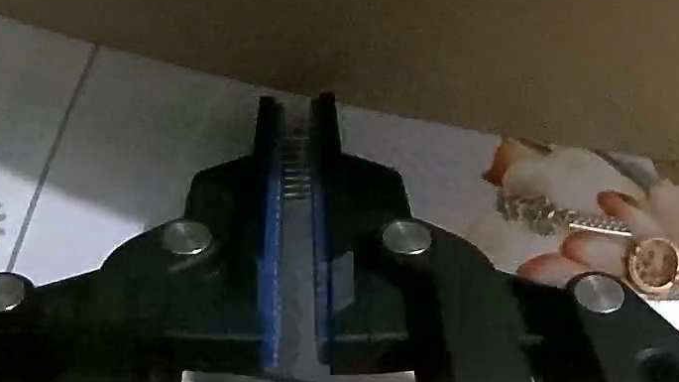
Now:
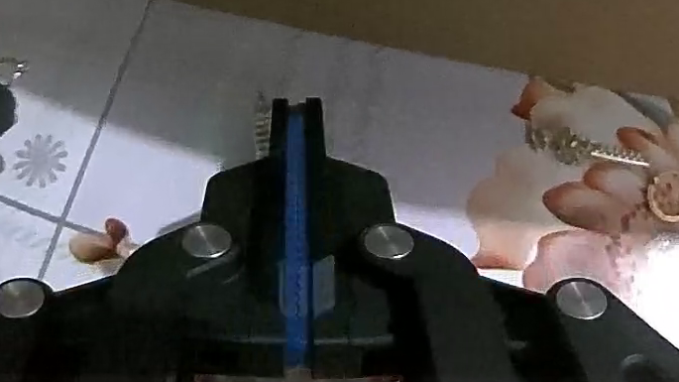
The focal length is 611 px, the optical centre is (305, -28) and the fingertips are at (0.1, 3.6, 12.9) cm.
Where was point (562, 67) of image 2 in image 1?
[538, 130]
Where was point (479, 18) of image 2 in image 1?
[455, 69]
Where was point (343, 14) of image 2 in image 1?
[305, 66]
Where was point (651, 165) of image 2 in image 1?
[633, 233]
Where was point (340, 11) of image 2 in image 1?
[302, 63]
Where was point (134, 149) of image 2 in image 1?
[75, 215]
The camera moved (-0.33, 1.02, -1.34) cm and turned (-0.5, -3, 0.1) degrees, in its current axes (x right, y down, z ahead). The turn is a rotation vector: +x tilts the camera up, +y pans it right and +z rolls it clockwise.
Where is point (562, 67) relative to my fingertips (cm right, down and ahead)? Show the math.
In image 1: (538, 130)
Lens distortion: significant, but it mostly cancels in the depth
With the camera's turn undone = (538, 130) rotated by (0.5, 3, -0.1) degrees = (575, 127)
Disparity in y = 127 - 67 = 60 px
Pixels from centre = 127 - (-28) = 155 px
Depth = (focal length * move down - pixels from centre * move ahead) / disparity = (611 * 1.02 - 155 * (-1.34)) / 60 = (623.22 - (-207.7)) / 60 = 830.92 / 60 = 13.8 cm
Right of the camera ≈ 6.2 cm
Down from the camera ≈ 2.3 cm
Offset = (right, down, depth) - fingertips = (6.2, 2.3, 13.8) - (0.1, 3.6, 12.9) = (6.1, -1.3, 0.9) cm
Is that point where the fingertips would close? no
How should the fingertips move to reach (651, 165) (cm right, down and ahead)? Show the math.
In image 1: (633, 233)
Lens distortion: too large to triangulate
Depth by eye ≈ 11.7 cm
Right of the camera ≈ 7.8 cm
Down from the camera ≈ 4.4 cm
Offset = (right, down, depth) - fingertips = (7.8, 4.4, 11.7) - (0.1, 3.6, 12.9) = (7.7, 0.8, -1.2) cm
Is that point where the fingertips would close? no
